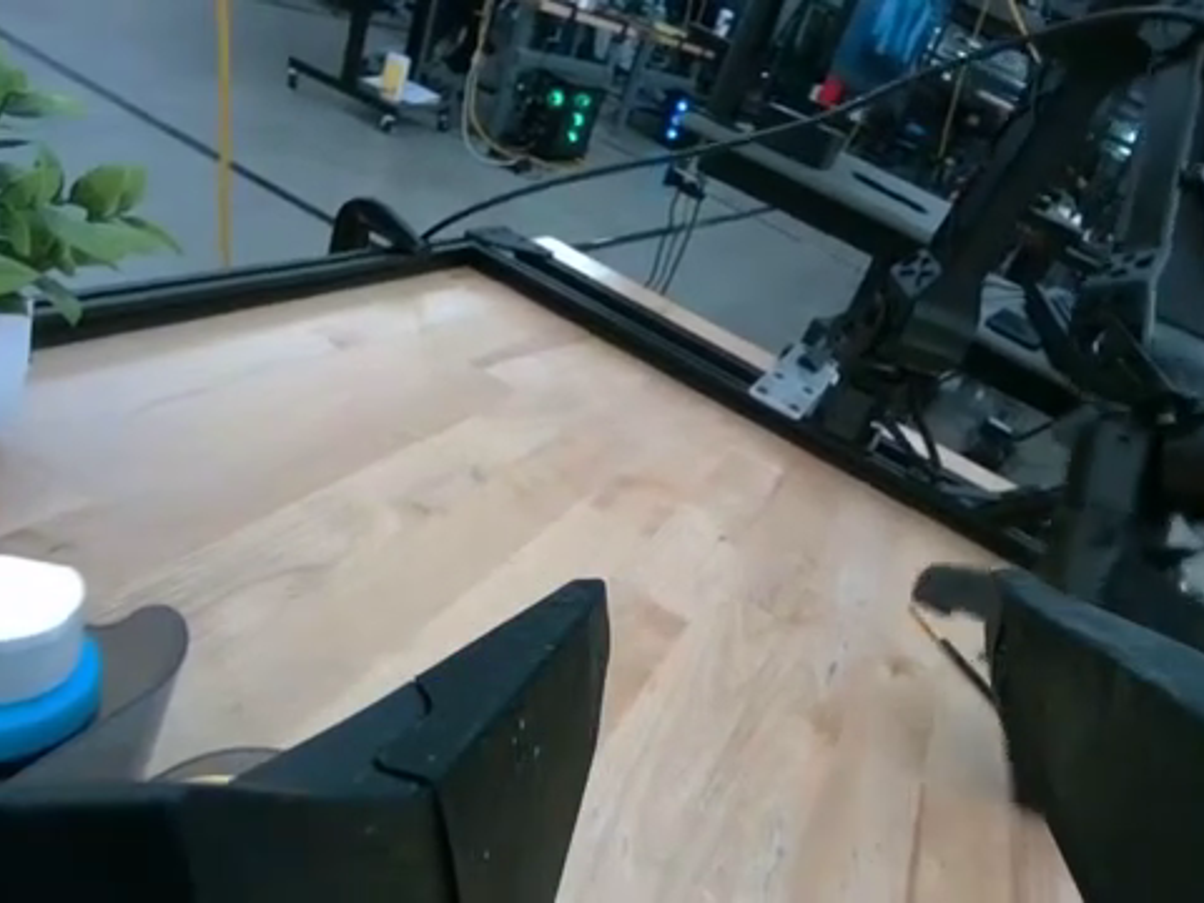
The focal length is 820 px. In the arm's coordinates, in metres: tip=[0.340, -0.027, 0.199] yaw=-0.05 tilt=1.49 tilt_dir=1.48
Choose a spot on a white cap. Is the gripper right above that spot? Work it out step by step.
White cap: at (6, 658)
Going straight down, the gripper lands: below the image
Gap right in the image ≈ -0.126 m
Gap up in the image ≈ 0.045 m
Image right, in the arm's axes = (cos(yaw), sin(yaw)) = (cos(-0.05), sin(-0.05)) = (0.999, -0.050)
Image up, in the arm's axes = (-sin(yaw), cos(yaw)) = (0.050, 0.999)
Move = gap right × image right + gap up × image up = -0.126 × (0.999, -0.050) + 0.045 × (0.050, 0.999) = (-0.124, 0.051) m
Target = tip + move = (0.340, -0.027) + (-0.124, 0.051) = (0.216, 0.024) m
Length of the move = √((-0.124)² + 0.051²) = 0.134 m
Lined up (within 0.02 m)? 0.134 ≥ 0.02, so no
